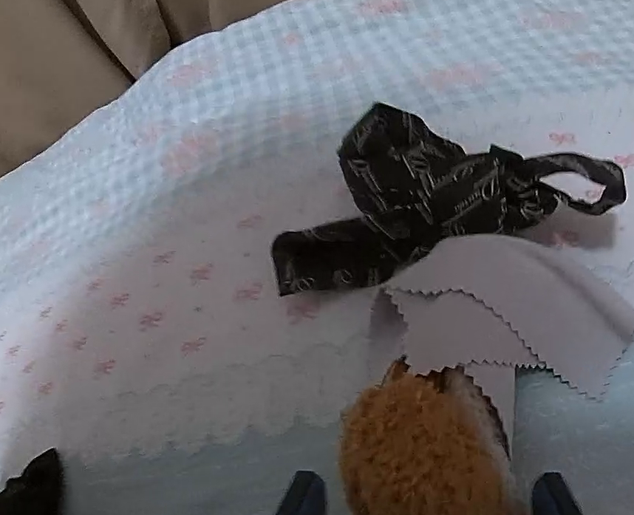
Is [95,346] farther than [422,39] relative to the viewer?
No

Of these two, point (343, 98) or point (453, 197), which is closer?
point (453, 197)

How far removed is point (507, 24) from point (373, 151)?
0.26 metres

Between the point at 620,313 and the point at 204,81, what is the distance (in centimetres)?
43.6

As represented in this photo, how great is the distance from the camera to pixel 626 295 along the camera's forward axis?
154mm

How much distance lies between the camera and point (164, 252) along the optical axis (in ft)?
0.91

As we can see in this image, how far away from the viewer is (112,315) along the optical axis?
0.26 metres

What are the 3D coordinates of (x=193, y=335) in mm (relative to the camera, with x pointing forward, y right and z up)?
(222, -63, -36)

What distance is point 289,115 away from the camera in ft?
1.10

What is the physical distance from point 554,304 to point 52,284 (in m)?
0.34

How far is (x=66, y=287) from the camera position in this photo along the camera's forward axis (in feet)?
1.00

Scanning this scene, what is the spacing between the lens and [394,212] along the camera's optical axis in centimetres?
18.9

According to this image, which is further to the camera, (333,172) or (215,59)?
(215,59)

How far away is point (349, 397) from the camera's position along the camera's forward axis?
0.17 metres

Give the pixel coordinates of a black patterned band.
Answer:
(440, 194)

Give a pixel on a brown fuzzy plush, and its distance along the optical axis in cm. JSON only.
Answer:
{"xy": [431, 505], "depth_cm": 9.9}

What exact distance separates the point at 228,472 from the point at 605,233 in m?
0.20

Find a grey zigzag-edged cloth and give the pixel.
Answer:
(498, 304)

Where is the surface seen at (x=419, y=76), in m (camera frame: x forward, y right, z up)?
(0.318, 0.068, 0.139)

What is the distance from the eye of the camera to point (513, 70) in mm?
293
